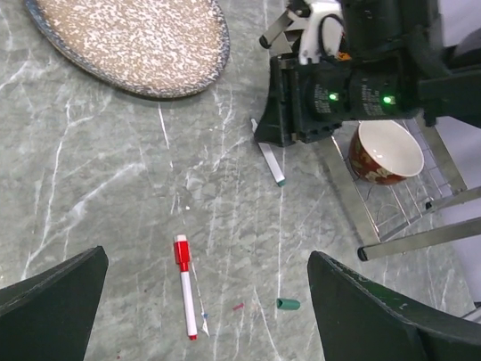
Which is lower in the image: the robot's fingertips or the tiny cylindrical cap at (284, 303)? the tiny cylindrical cap at (284, 303)
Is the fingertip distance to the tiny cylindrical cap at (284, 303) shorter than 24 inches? yes
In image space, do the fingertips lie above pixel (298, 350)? yes
